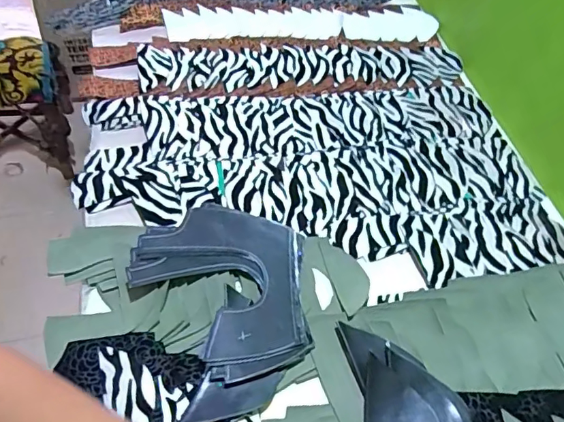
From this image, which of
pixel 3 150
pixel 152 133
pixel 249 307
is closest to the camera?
pixel 249 307

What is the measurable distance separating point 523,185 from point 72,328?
60.1 centimetres

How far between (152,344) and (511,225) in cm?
46.3

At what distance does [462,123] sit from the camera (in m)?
0.755

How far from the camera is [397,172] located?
672 millimetres

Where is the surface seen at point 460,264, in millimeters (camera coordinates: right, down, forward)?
(213, 64, 586)

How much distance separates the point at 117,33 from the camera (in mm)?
860

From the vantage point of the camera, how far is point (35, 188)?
1577 mm

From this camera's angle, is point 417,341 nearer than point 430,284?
Yes

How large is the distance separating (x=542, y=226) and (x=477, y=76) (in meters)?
0.304

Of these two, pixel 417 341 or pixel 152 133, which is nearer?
pixel 417 341

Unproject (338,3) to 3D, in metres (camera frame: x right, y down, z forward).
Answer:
(0.109, -0.402, 0.949)

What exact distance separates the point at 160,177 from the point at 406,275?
0.331 meters

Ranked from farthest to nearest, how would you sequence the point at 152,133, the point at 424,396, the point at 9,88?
the point at 9,88, the point at 152,133, the point at 424,396

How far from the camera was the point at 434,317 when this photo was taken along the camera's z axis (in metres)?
0.534

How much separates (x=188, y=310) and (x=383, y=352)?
0.209m

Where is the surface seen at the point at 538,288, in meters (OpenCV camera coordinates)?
(0.299, 0.090, 0.573)

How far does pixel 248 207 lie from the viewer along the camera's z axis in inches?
24.66

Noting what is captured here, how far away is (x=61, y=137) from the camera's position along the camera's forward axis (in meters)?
1.500

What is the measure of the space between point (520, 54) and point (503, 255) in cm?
33.9

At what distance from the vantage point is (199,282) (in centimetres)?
54.9

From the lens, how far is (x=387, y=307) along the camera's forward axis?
544 mm

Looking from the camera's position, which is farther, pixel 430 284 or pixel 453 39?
pixel 453 39
